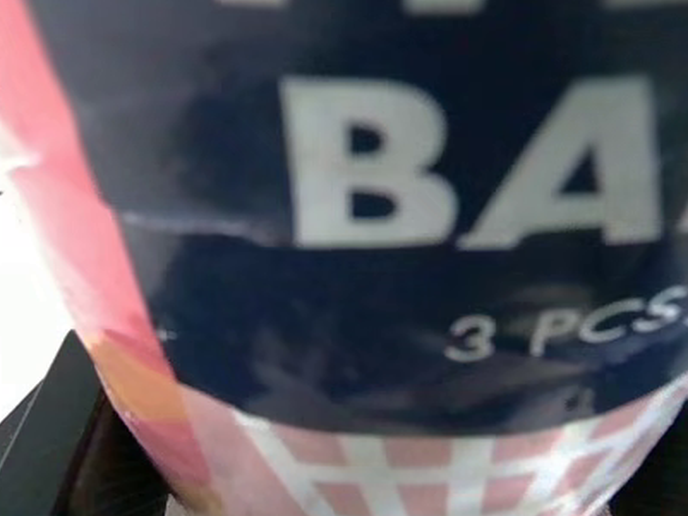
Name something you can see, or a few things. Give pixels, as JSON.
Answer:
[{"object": "tube", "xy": [434, 179]}]

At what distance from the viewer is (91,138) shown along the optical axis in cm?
4.5

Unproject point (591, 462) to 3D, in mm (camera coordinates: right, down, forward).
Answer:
(21, 18, 59)

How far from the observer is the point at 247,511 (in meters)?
0.061

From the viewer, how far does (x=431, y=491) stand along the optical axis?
0.185ft

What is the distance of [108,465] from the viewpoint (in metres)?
0.064

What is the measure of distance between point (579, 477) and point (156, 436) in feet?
0.123

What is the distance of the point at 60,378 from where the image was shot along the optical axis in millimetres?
68

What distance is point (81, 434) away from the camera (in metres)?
0.063

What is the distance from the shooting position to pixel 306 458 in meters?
0.055

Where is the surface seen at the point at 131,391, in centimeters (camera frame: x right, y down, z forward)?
(-1.8, 1.1, 5.6)

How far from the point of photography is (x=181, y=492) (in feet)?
0.221

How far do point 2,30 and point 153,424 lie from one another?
0.110ft
